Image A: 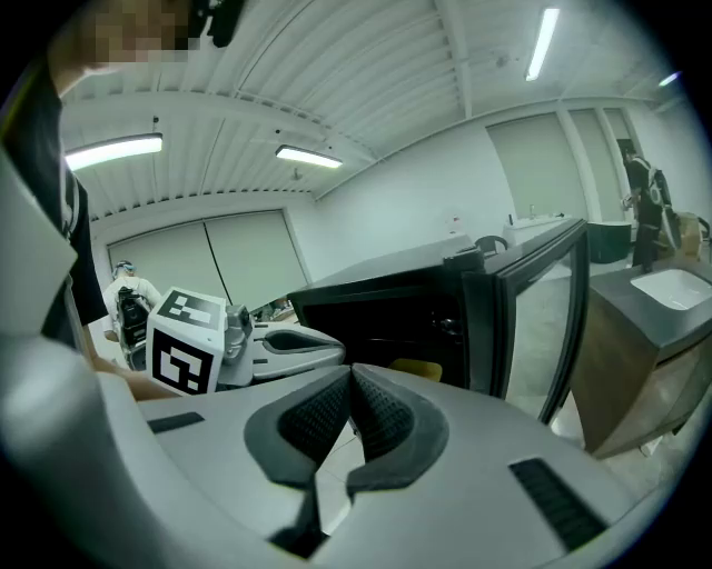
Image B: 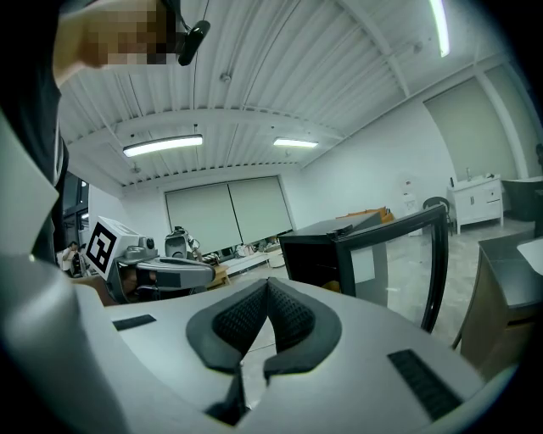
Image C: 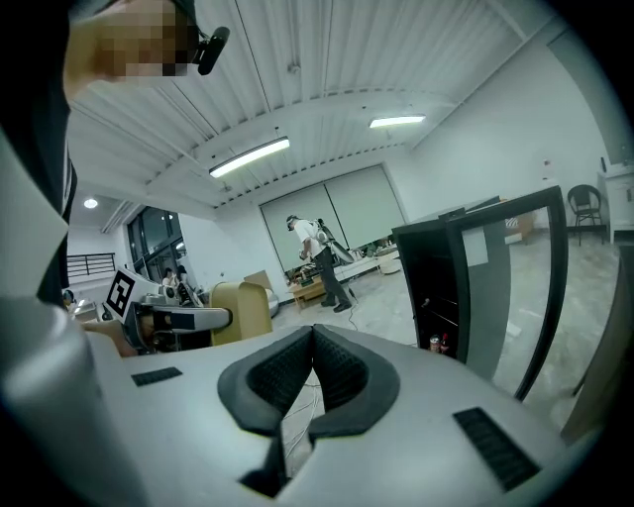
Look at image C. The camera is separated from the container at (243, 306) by 0.20 m.
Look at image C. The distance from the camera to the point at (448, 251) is 0.49 m.
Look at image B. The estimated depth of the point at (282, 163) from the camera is 4.35 m.
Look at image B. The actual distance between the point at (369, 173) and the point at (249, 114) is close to 2.93 m.
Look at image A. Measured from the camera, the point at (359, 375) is 0.09 m away.
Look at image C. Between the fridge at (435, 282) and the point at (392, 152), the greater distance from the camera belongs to the point at (392, 152).
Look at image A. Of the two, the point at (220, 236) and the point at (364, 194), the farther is the point at (364, 194).
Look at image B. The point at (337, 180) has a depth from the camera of 3.44 m.
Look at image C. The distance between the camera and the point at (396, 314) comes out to 1.62 m.
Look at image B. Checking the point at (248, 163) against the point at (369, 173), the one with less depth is the point at (369, 173).
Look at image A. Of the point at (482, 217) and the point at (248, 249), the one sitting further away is the point at (248, 249).
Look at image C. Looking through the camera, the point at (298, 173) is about 3.53 m away.
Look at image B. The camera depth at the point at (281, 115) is 2.05 m.
